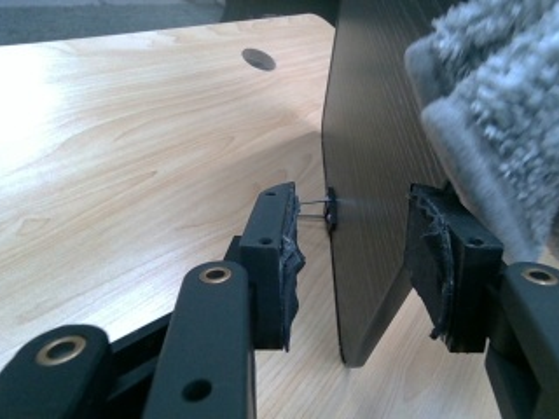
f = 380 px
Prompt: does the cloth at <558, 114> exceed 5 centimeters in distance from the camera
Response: yes

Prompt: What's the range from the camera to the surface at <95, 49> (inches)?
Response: 16.4 inches

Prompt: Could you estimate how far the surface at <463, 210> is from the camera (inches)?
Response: 3.5 inches

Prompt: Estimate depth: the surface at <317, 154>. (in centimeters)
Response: 44.5 centimeters

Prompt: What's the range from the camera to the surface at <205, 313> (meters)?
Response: 0.064 meters

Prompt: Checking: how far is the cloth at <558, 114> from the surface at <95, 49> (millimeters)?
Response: 443 millimeters

